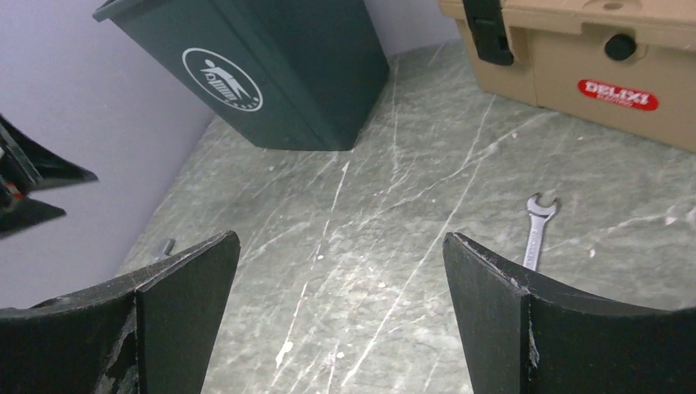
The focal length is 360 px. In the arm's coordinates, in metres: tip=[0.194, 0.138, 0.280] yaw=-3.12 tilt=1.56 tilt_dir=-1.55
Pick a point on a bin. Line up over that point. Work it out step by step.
Bin: pixel (279, 61)
Where the gripper would land: (484, 377)
Error right in the picture ~ -0.137 m
Error up in the picture ~ 0.348 m
Picture right, in the arm's axes = (cos(yaw), sin(yaw)) = (cos(-3.12), sin(-3.12)) = (-1.000, -0.022)
Picture up, in the arm's axes = (-sin(yaw), cos(yaw)) = (0.022, -1.000)
Move = error right * picture right + error up * picture up = -0.137 * (-1.000, -0.022) + 0.348 * (0.022, -1.000) = (0.145, -0.345) m
Goal = tip + move = (0.194, 0.138) + (0.145, -0.345) = (0.339, -0.207) m
Distance to move = sqrt(0.145**2 + (-0.345)**2) = 0.374 m
Lined up before the move (within 0.02 m)? 0.374 >= 0.02, so no
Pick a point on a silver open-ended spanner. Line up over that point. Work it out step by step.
Silver open-ended spanner: pixel (542, 213)
Where the gripper would land: (484, 377)
Error right in the picture ~ 0.100 m
Error up in the picture ~ 0.157 m
Picture right, in the arm's axes = (cos(yaw), sin(yaw)) = (cos(-3.12), sin(-3.12)) = (-1.000, -0.022)
Picture up, in the arm's axes = (-sin(yaw), cos(yaw)) = (0.022, -1.000)
Move = error right * picture right + error up * picture up = 0.100 * (-1.000, -0.022) + 0.157 * (0.022, -1.000) = (-0.097, -0.159) m
Goal = tip + move = (0.194, 0.138) + (-0.097, -0.159) = (0.097, -0.021) m
Distance to move = sqrt((-0.097)**2 + (-0.159)**2) = 0.186 m
Lined up before the move (within 0.02 m)? 0.186 >= 0.02, so no
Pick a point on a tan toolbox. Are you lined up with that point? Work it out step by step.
Tan toolbox: pixel (592, 59)
Where the gripper would land: (484, 377)
Error right in the picture ~ 0.187 m
Error up in the picture ~ 0.248 m
Picture right, in the arm's axes = (cos(yaw), sin(yaw)) = (cos(-3.12), sin(-3.12)) = (-1.000, -0.022)
Picture up, in the arm's axes = (-sin(yaw), cos(yaw)) = (0.022, -1.000)
Move = error right * picture right + error up * picture up = 0.187 * (-1.000, -0.022) + 0.248 * (0.022, -1.000) = (-0.182, -0.252) m
Goal = tip + move = (0.194, 0.138) + (-0.182, -0.252) = (0.012, -0.114) m
Distance to move = sqrt((-0.182)**2 + (-0.252)**2) = 0.311 m
Lined up (within 0.02 m)? 0.311 >= 0.02, so no
